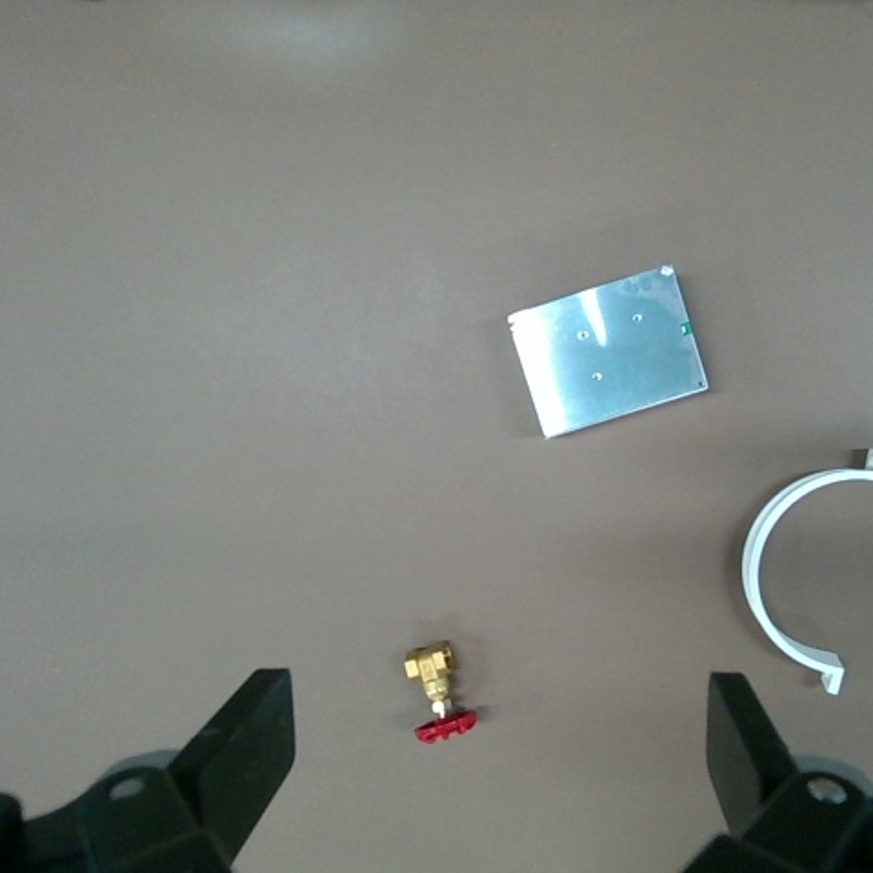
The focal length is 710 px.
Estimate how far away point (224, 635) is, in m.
0.611
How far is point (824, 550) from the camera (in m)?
0.576
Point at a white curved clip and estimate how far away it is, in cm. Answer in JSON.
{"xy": [806, 655], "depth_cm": 56.0}
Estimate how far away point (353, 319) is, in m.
0.582
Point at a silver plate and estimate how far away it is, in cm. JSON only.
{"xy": [608, 350], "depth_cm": 53.4}
